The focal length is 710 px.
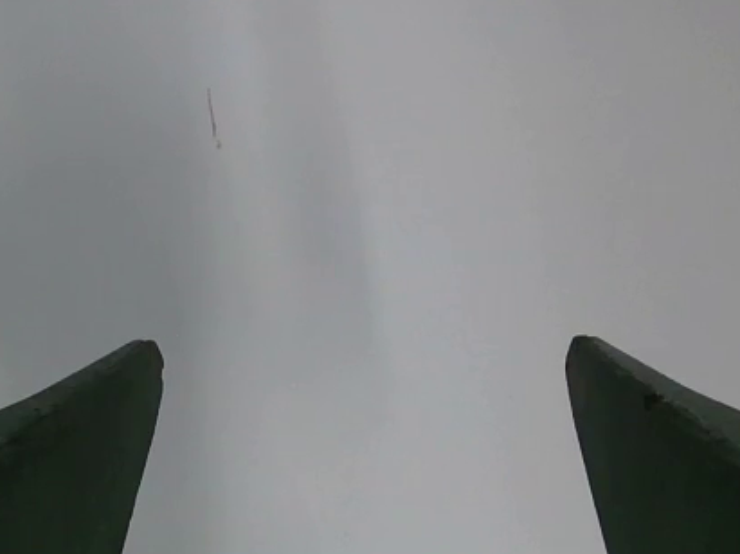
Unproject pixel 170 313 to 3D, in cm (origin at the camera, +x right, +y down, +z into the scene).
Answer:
(-8.3, 1.4, 29.1)

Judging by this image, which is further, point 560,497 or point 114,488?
point 560,497

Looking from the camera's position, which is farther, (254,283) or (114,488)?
(254,283)

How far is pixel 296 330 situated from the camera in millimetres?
300

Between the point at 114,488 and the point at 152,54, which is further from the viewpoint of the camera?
the point at 152,54

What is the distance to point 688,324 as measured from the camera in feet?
1.11

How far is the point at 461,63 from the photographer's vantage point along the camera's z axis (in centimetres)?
31.0

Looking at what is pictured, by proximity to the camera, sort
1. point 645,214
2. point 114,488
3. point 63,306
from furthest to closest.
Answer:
point 645,214
point 63,306
point 114,488

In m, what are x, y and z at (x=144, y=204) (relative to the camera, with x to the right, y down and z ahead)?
(-0.093, -0.031, 0.287)

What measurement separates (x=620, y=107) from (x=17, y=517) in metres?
0.31

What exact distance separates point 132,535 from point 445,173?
20.4cm

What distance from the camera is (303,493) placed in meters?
0.30

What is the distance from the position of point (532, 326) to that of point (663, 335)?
0.07 m

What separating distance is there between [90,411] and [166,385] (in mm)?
187

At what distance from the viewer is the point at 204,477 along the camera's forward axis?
0.30 m

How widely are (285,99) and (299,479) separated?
0.16 meters

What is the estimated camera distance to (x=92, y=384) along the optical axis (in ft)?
0.37

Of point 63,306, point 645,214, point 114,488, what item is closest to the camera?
point 114,488

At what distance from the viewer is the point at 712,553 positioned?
3.44 inches

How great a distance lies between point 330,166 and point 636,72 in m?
0.15

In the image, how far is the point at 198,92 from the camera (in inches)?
11.39

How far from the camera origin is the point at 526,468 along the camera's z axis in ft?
1.06

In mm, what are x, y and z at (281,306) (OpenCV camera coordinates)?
(-38, 12, 299)
